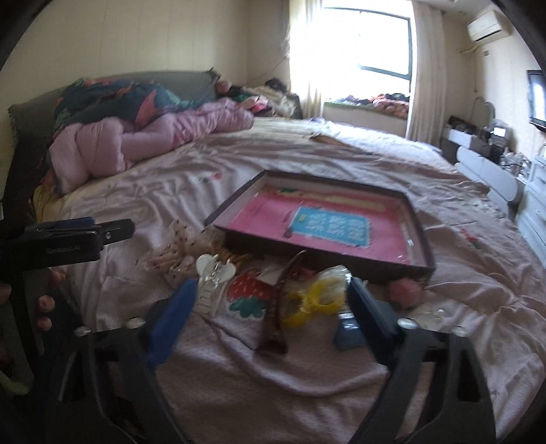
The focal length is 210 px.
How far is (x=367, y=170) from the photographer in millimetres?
554

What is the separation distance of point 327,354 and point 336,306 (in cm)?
4.4

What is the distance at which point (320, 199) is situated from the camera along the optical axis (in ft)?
1.30

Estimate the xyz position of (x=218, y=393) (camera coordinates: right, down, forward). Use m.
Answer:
(-0.040, 0.130, 0.118)

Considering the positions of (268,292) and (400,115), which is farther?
(400,115)

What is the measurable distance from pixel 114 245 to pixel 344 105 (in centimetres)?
299.4

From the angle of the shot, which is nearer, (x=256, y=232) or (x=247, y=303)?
(x=247, y=303)

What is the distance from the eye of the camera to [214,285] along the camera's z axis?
184 mm

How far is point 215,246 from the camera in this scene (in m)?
0.24

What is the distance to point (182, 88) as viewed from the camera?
1566 mm

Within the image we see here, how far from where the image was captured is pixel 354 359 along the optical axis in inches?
5.61

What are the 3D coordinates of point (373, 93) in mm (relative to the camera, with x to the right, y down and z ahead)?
(1558, -1989, 2444)

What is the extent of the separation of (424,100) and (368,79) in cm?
99.2

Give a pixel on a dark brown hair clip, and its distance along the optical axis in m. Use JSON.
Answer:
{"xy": [276, 318], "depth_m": 0.169}

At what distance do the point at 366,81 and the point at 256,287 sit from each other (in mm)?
3449

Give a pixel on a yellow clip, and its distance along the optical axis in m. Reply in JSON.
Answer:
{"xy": [317, 297], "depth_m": 0.177}

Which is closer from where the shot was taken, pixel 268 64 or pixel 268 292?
pixel 268 292

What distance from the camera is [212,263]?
20.7 cm

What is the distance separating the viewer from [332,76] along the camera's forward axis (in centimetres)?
245.6

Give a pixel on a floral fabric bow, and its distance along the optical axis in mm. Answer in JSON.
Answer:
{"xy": [177, 253], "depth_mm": 228}
